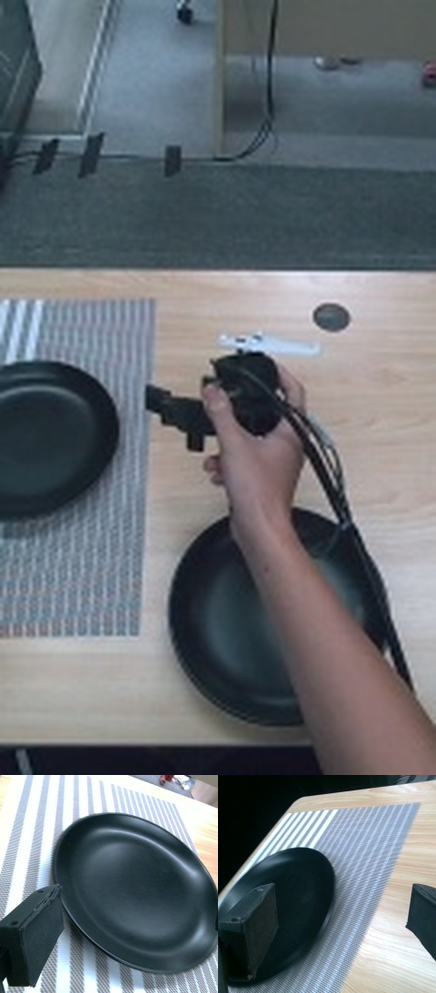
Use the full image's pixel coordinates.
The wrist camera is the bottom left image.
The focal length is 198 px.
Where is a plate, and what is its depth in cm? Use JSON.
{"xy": [134, 891], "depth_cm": 23.8}
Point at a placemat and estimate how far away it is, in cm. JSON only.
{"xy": [21, 843], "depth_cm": 21.5}
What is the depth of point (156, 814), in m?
0.368
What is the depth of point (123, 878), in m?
0.243
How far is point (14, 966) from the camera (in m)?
0.066
